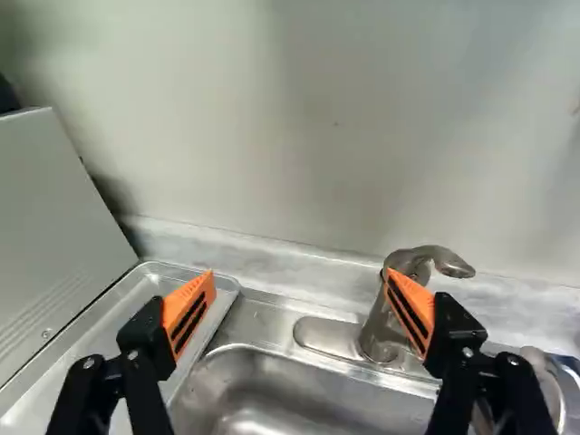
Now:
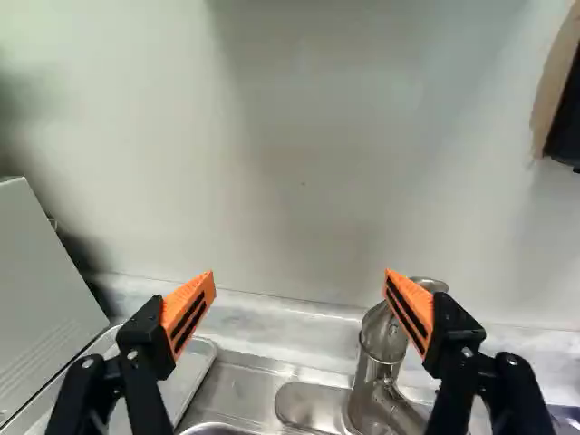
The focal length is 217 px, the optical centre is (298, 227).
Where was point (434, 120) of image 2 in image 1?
[484, 56]
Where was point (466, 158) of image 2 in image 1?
[510, 101]
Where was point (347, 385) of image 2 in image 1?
[359, 321]
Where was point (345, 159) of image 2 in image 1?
[383, 98]
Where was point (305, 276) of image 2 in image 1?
[327, 223]
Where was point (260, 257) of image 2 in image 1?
[284, 203]
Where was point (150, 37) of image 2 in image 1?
out of view
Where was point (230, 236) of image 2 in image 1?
[256, 180]
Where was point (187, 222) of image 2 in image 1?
[214, 165]
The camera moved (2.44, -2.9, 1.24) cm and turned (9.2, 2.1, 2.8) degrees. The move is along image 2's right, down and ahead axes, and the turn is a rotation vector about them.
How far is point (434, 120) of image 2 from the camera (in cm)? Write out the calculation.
Same point in image 1: (484, 56)
Lens distortion: too large to triangulate
Depth ≈ 21.8 cm
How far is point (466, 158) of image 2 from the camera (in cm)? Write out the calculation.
Same point in image 1: (510, 101)
Lens distortion: too large to triangulate
Depth ≈ 22.8 cm
